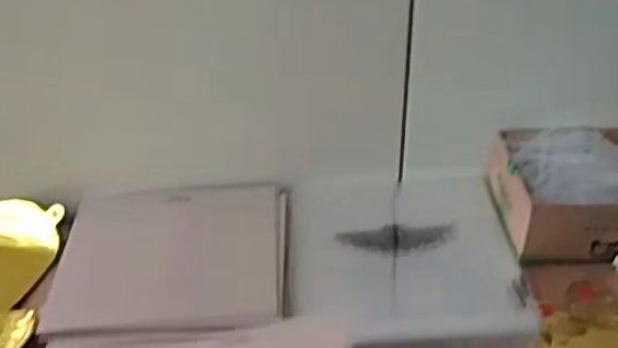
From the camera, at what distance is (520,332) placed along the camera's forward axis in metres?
0.540

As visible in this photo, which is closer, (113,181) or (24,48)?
(24,48)

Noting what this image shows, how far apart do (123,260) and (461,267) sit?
0.348 metres

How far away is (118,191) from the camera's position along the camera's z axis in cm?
69.4

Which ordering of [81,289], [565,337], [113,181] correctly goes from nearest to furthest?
[565,337]
[81,289]
[113,181]

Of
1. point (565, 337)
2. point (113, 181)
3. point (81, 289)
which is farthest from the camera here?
point (113, 181)

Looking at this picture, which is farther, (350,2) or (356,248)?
(350,2)

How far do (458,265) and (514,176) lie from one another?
139mm

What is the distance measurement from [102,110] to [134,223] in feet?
0.388

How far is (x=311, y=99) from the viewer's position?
73.6cm

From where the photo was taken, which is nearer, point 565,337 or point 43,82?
point 565,337

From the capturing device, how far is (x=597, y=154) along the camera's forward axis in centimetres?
62.1

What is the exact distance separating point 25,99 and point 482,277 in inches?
19.36

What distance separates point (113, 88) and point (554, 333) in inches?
18.86

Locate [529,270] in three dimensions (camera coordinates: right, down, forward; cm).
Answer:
(20.8, 9.1, 59.9)

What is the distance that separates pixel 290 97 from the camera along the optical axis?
2.402 ft

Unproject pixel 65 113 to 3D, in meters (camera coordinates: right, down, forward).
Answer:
(-0.236, -0.059, 0.654)

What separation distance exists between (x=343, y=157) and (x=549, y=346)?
317 millimetres

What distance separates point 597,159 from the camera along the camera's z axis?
615mm

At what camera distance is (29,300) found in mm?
600

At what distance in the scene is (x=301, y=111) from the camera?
73.7 cm

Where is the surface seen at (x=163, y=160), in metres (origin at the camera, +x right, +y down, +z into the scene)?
(-0.154, -0.014, 0.707)

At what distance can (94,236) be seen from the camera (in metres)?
0.645
